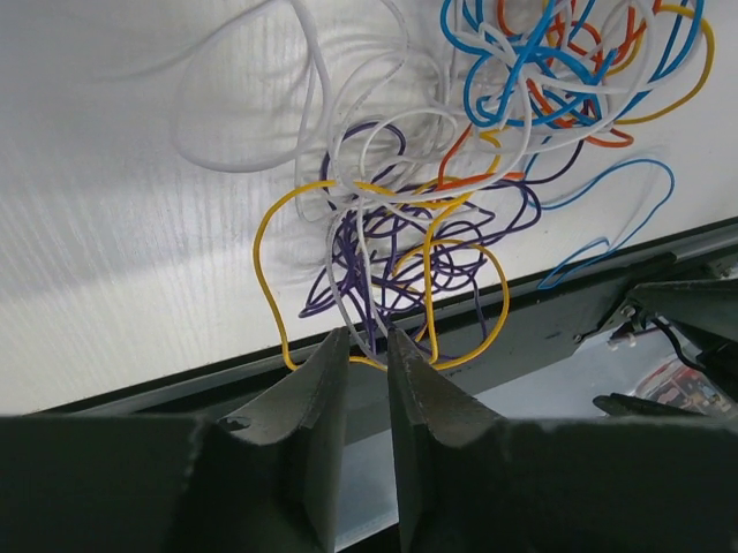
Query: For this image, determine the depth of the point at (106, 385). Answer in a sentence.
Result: The range from the camera to the point at (106, 385) is 210 millimetres.
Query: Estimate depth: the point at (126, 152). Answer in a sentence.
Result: From the lens, the point at (126, 152) is about 135 millimetres away.
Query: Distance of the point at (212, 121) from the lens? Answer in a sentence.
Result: From where the picture was taken, the point at (212, 121) is about 139 millimetres away.
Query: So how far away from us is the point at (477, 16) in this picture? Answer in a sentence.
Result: The camera sees the point at (477, 16) at a depth of 150 millimetres.
